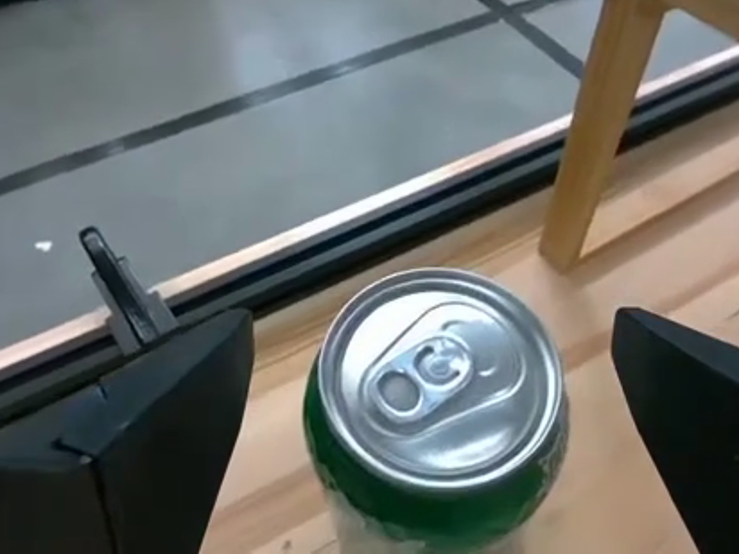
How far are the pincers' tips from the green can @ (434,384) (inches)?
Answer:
0.7 in.
